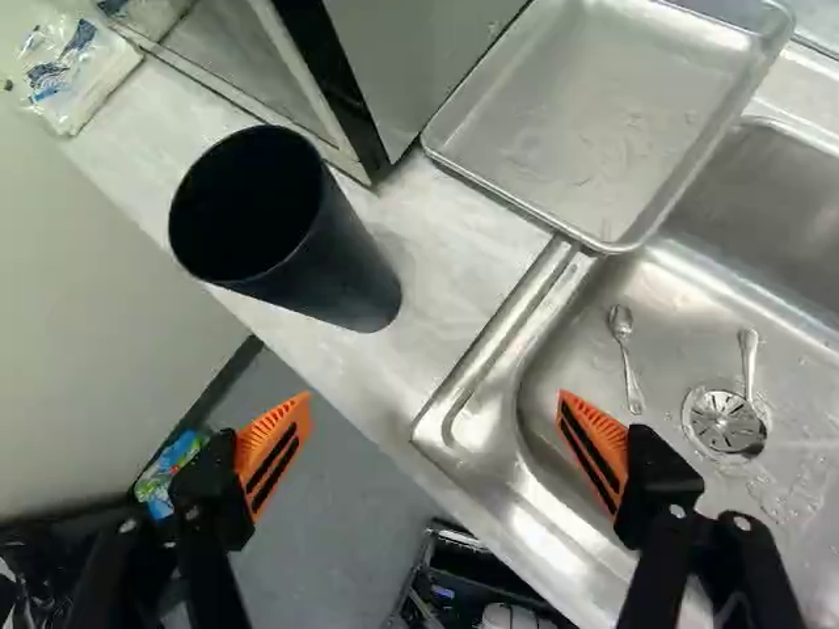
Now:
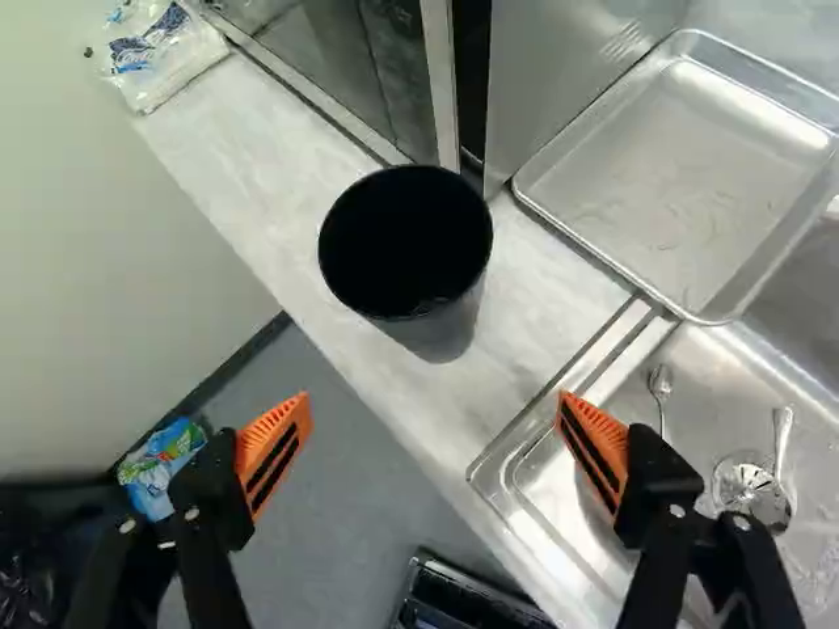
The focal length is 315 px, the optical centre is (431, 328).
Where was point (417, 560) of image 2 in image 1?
[431, 531]
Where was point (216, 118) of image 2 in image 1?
[137, 127]
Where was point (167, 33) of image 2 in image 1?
[79, 51]
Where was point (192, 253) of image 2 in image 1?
[160, 269]
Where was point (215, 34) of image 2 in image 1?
[126, 44]
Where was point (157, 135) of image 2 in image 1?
[84, 154]
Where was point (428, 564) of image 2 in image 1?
[441, 533]
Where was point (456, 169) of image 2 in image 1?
[339, 131]
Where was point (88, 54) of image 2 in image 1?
[9, 87]
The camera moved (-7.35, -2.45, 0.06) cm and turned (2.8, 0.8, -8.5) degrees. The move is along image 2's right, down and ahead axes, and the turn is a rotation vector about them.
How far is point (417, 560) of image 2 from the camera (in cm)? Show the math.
Same point in image 1: (431, 531)
Lens distortion: small
Corrected for the turn = (431, 531) rotated by (-2.8, -0.8, 8.5) degrees = (394, 551)
Shift in x = 394 − 417 = -23 px
Pixels from centre = 394 − 431 = -37 px
Depth = (focal length × move right − pixels from centre × move ahead) ÷ shift = (315 × (-7.35) − (-37) × 0.06) ÷ (-23) = (-2315.25 − (-2.22)) ÷ (-23) = -2313.03 ÷ (-23) = 100.6 cm
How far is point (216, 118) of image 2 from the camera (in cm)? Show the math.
Same point in image 1: (137, 127)
Lens distortion: too large to triangulate
Depth by eye ≈ 44.6 cm
